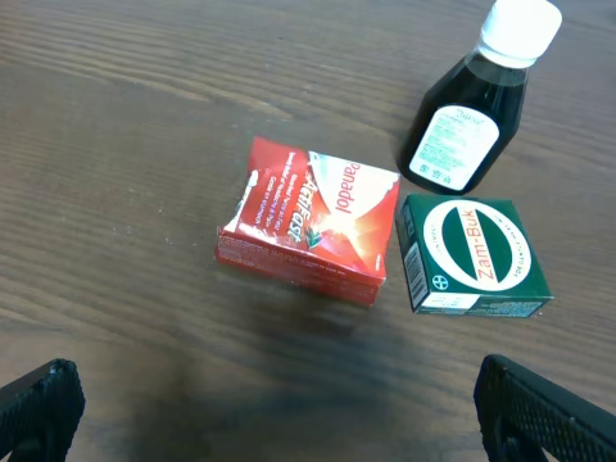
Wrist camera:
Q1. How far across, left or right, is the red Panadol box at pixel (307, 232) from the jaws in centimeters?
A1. right 2.0 cm

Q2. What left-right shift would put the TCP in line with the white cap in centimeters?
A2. right 11.6 cm

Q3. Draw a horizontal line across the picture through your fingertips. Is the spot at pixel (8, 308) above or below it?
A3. above

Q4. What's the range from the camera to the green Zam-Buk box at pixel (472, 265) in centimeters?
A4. 21.0 cm

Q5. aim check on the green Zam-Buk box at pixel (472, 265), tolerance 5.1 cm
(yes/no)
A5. no

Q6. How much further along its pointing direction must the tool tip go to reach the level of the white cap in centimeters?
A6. 13.9 cm

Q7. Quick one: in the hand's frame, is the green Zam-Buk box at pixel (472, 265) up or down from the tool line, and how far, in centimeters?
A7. down 3.6 cm

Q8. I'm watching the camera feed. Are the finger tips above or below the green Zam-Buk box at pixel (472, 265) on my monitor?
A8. below

